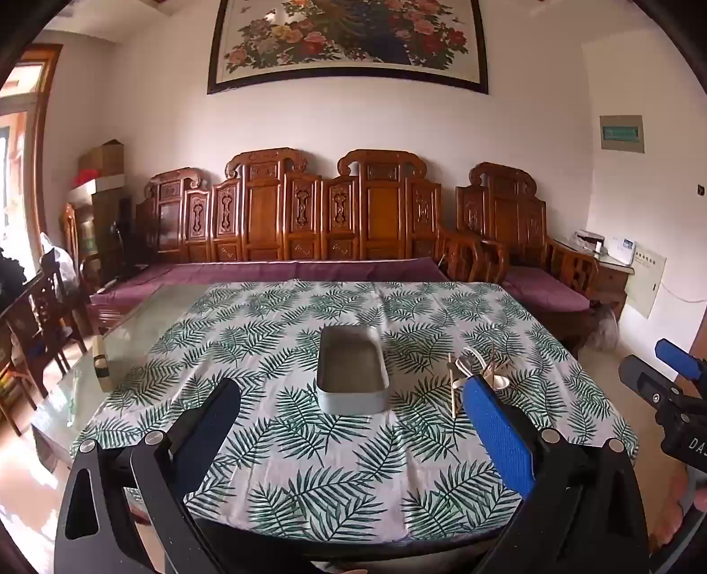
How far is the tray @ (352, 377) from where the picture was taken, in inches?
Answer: 20.2 in
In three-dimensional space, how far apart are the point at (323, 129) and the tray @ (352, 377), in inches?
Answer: 57.4 in
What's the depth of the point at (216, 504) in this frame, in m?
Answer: 0.248 m
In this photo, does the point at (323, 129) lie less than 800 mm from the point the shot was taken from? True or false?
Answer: False
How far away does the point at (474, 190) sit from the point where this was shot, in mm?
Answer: 1507 mm
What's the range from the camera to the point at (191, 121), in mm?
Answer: 1359 mm
